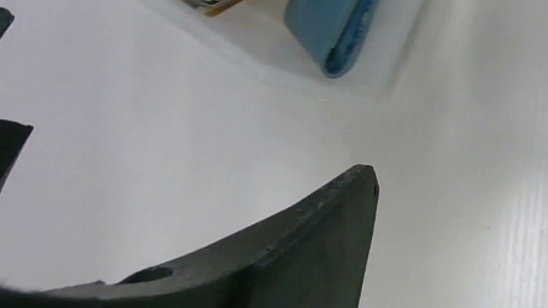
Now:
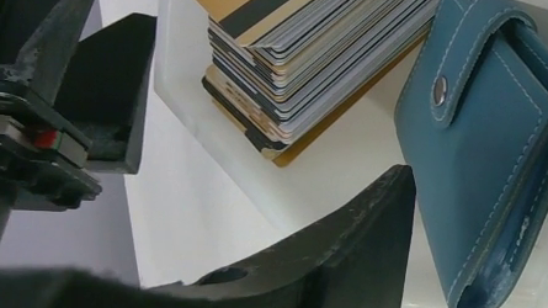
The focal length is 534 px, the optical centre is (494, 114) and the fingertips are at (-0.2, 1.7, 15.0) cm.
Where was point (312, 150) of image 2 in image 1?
[232, 11]
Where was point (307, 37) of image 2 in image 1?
out of view
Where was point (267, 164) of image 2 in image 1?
[200, 16]
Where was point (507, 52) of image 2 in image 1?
out of view
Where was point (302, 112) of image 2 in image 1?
out of view
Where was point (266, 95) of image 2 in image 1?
out of view
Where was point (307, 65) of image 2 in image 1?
out of view
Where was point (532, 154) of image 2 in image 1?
out of view
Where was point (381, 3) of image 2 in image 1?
out of view
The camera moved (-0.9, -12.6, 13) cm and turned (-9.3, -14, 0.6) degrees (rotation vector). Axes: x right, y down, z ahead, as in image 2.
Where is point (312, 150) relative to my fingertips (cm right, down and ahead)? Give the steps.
Same point in image 1: (232, 11)
Lens distortion: small
With the camera's turn undone = (232, 11) rotated by (9.3, 14, -0.6) degrees = (370, -68)
Shift in y = -68 − 150 = -218 px
Pixels from centre = -68 − 114 = -182 px
Depth = (focal length × move down − pixels from centre × move ahead) / shift = (534 × (-12.6) − (-182) × 13) / (-218) = (-6728.4 − (-2366)) / (-218) = -4362.4 / (-218) = 20.0 cm
Right of the camera = (x − centre x) × depth / focal length = (312 − 494) × 20.0 / 534 = -6.8 cm
Down from the camera = (y − centre y) × depth / focal length = (150 − 114) × 20.0 / 534 = 1.3 cm
From the fingertips = (right, down, depth) − fingertips = (-6.8, 1.3, 20.0) − (-0.2, 1.7, 15.0) = (-6.6, -0.4, 5.0) cm
Would closing now pinch that exact spot? no
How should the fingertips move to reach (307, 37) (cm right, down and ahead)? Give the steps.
Same point in image 1: out of view, so can't triangulate
Estimated depth ≈ 18.5 cm
Right of the camera = (x − centre x) × depth / focal length = (307 − 494) × 18.5 / 534 = -6.5 cm
Down from the camera = (y − centre y) × depth / focal length = (37 − 114) × 18.5 / 534 = -2.7 cm
From the fingertips = (right, down, depth) − fingertips = (-6.5, -2.7, 18.5) − (-0.2, 1.7, 15.0) = (-6.3, -4.4, 3.5) cm
Would closing now pinch that exact spot? no
